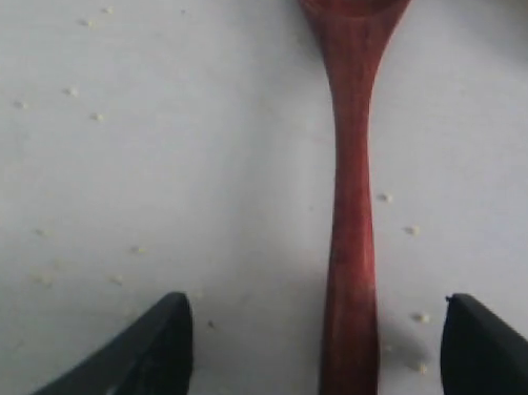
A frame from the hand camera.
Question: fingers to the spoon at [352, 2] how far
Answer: 3.5 in

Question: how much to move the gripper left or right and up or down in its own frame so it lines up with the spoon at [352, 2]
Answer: right 0.4 in; up 2.8 in

